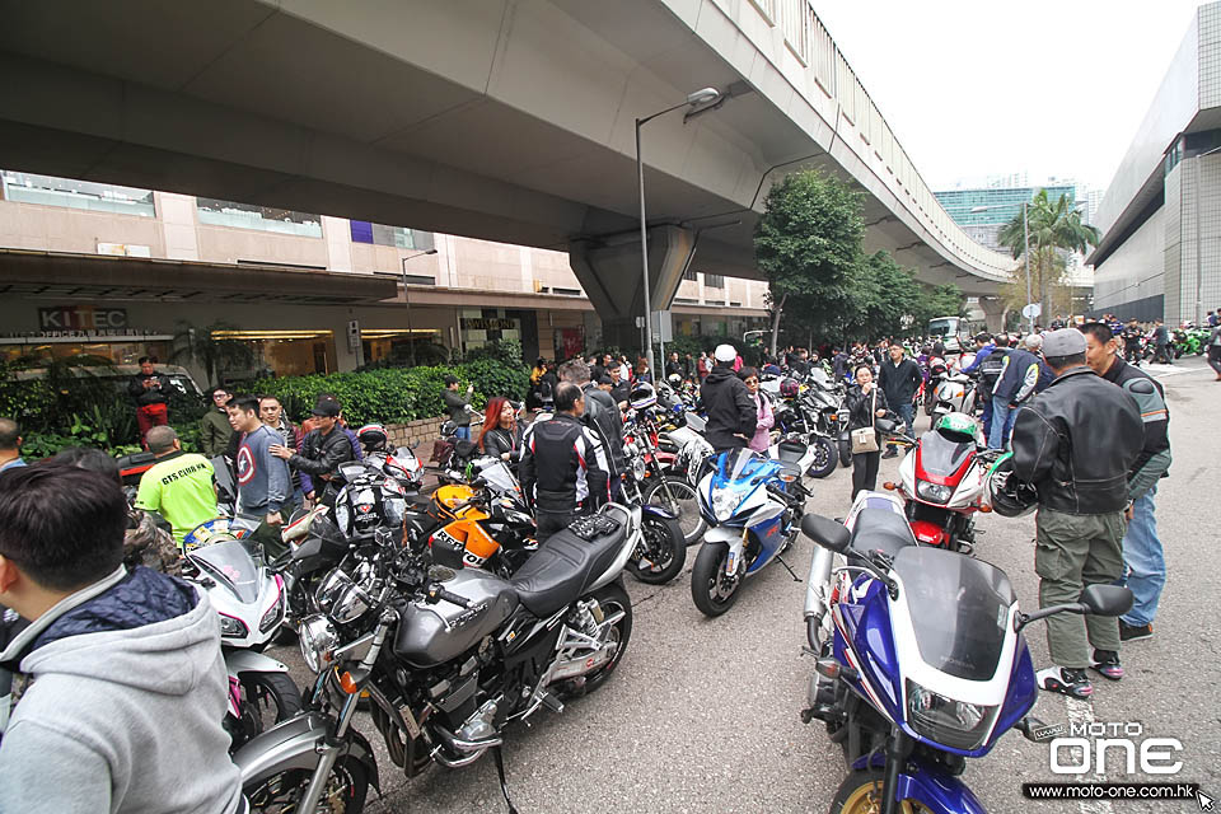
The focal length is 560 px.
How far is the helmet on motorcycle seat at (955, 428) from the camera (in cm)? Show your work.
Endpoints: (933, 426), (977, 432)
Actual span ≈ 32.5 cm
Span in pixels = √((977 - 933)² + (432 - 426)²) = 44 px
Distance = focal length × actual span / span in pixels = 560 × 32.5 / 44 = 413.6 cm
